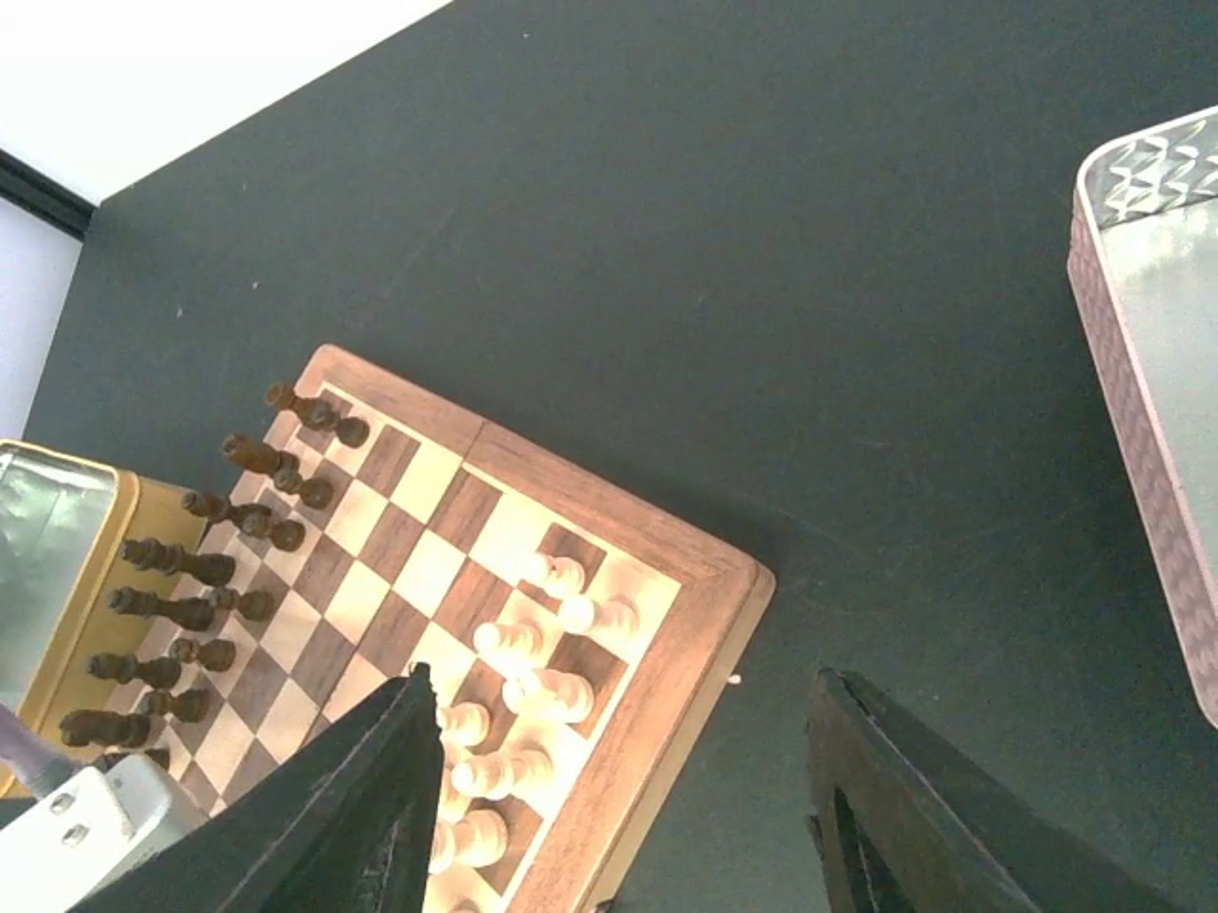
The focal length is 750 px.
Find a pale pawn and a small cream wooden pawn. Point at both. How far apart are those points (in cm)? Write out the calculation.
Pale pawn: pixel (463, 723), depth: about 27.2 cm
Small cream wooden pawn: pixel (476, 841), depth: about 25.4 cm
Difference across the image: about 3.5 cm
Depth difference = 27.2 - 25.4 = 1.8 cm
Straight-line distance = sqrt(difference across the image^2 + depth difference^2) = sqrt(3.5^2 + 1.8^2) = 3.9 cm
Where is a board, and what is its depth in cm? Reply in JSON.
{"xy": [438, 514], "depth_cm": 32.9}
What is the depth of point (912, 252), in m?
0.293
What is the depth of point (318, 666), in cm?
33.2
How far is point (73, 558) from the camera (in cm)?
51.2
